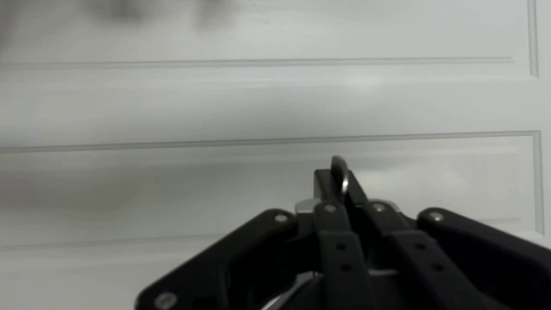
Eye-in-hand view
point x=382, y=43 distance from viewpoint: 26.4 inches.
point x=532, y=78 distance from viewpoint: 27.5 inches.
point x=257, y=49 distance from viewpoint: 25.7 inches.
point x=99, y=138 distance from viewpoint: 24.9 inches.
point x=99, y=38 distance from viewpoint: 24.9 inches.
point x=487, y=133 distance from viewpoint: 27.1 inches.
